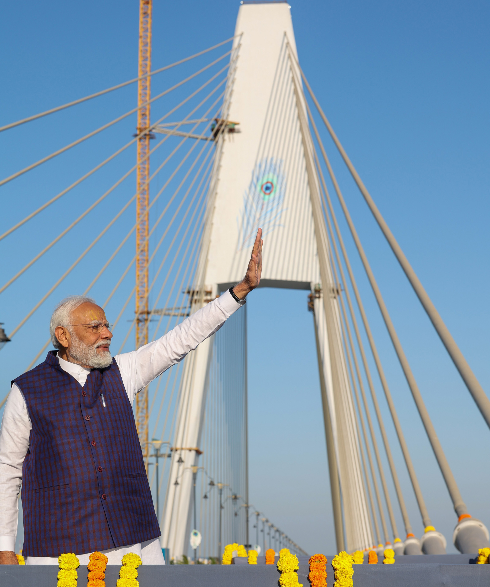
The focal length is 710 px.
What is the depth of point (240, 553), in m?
4.043
